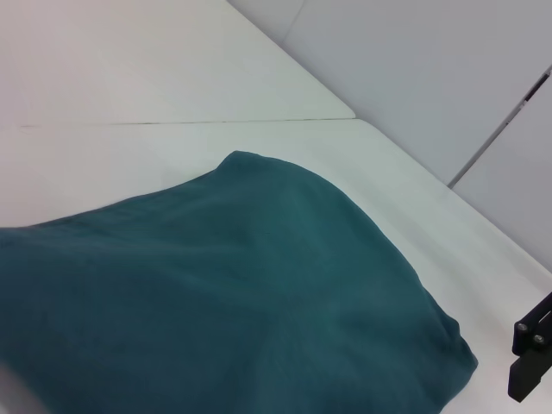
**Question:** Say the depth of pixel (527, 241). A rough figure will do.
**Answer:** 75 centimeters, roughly.

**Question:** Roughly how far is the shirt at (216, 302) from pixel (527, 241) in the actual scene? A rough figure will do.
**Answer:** It comes to 63 centimeters.

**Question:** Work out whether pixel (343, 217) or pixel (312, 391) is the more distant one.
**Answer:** Pixel (343, 217) is deeper.

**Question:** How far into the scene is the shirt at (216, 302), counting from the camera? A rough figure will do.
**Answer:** It's roughly 26 centimeters from the lens.

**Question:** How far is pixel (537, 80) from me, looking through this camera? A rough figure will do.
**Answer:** Somewhere near 70 centimeters.

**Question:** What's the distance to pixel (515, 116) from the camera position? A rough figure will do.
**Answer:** Around 72 centimeters.

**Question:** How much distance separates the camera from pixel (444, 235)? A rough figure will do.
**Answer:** Estimated at 63 centimeters.

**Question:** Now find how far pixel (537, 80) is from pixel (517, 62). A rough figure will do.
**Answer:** About 4 centimeters apart.

